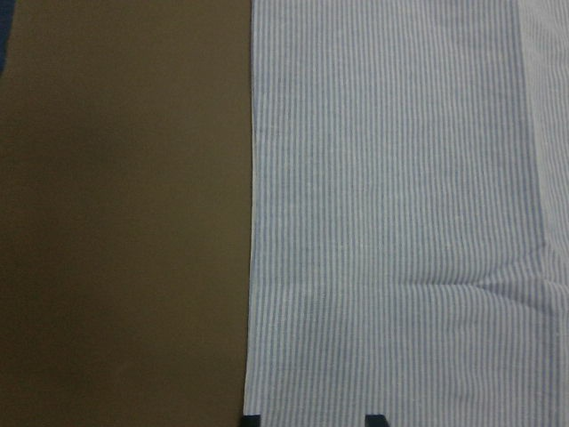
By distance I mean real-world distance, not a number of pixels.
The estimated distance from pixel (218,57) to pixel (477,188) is 14 cm.
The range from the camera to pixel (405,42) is 20 cm.
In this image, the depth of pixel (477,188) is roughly 19 cm.
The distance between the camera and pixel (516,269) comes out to 18 cm.
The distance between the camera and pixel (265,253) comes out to 18 cm.
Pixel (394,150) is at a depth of 19 cm.
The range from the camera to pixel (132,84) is 19 cm.
